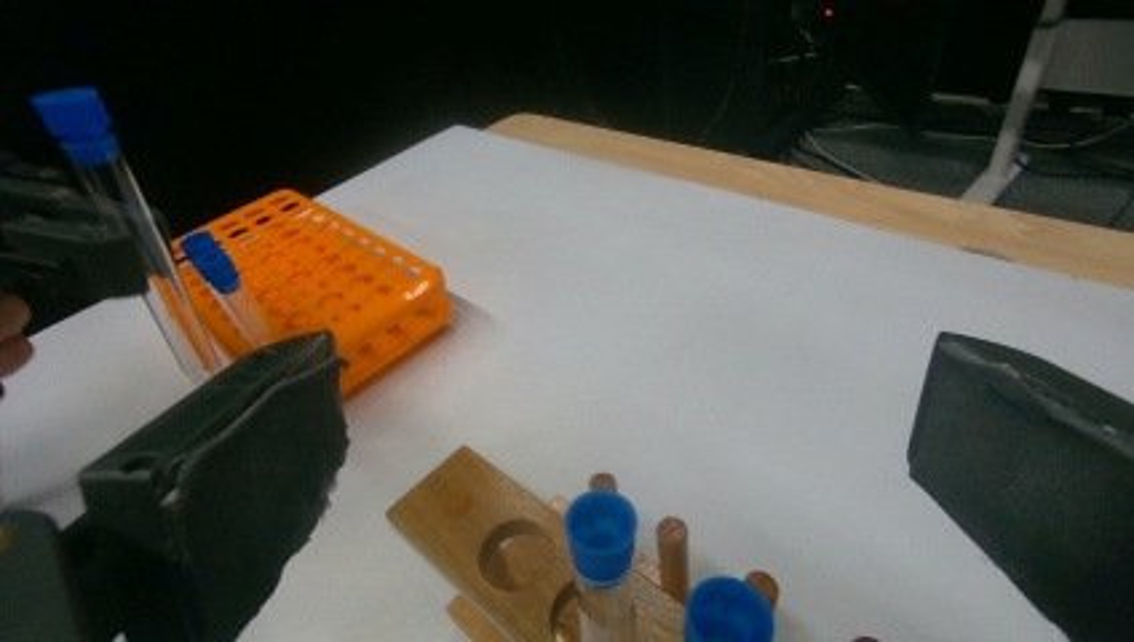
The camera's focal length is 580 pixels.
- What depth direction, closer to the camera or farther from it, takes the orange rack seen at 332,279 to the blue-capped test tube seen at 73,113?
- Closer
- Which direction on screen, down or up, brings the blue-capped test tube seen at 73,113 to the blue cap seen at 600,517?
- Down
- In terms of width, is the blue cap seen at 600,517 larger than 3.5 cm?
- No
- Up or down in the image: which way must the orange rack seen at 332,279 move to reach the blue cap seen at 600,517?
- Down
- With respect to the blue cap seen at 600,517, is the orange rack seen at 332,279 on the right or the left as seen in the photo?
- Left
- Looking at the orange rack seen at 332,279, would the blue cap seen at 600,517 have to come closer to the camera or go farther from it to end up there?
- Farther
